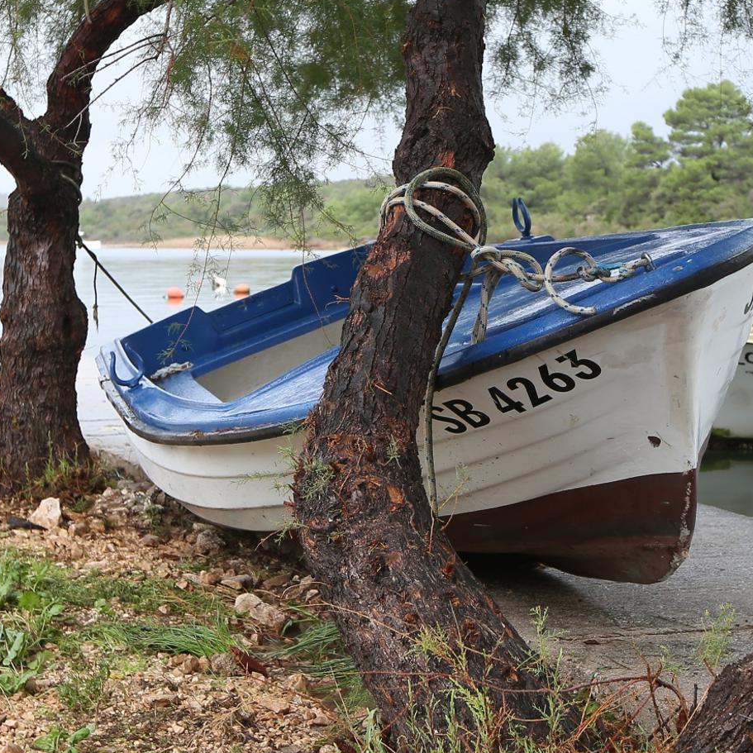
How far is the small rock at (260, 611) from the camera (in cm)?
412.9
